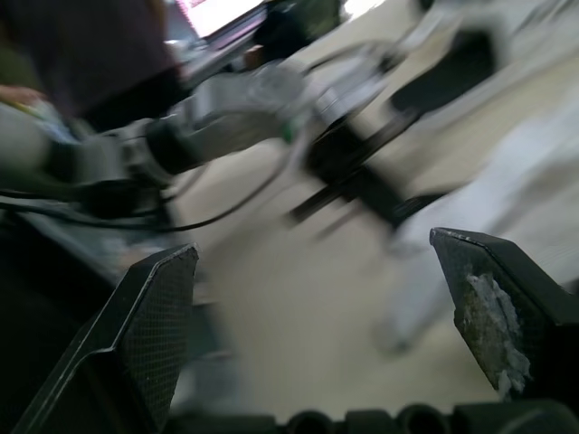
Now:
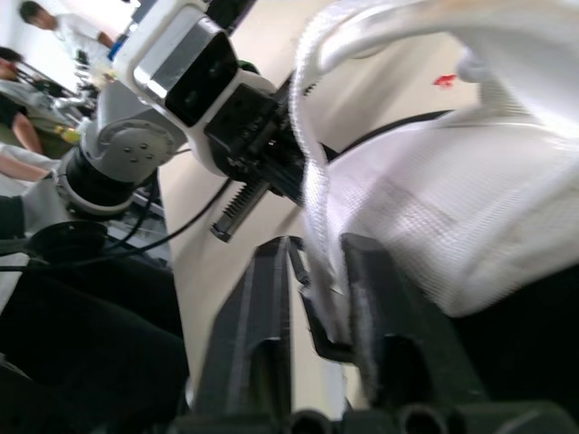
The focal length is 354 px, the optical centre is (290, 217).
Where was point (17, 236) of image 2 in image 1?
[50, 182]
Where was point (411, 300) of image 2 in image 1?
on the gripper
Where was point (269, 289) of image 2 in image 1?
on the gripper
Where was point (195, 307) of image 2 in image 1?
[211, 298]
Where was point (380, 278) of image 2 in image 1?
on the gripper
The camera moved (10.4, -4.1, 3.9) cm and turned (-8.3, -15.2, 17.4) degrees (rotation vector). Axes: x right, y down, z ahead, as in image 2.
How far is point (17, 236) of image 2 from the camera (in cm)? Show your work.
Match in image 1: (50, 182)
Lens distortion: small
With the camera's turn undone = (50, 182) rotated by (8.3, 15.2, -17.4) degrees = (159, 190)
Disparity in x = 159 - 17 = 142 px
Pixels from centre = 159 - 290 = -131 px
Depth = (focal length · move right - pixels from centre · move ahead) / disparity = (354 · 10.4 - (-131) · 3.9) / 142 = (3681.6 - (-510.9)) / 142 = 4192.5 / 142 = 29.5 cm
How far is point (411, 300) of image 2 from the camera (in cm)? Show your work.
Match in image 1: it moves with the camera, so can't triangulate
Depth by eye ≈ 6.7 cm
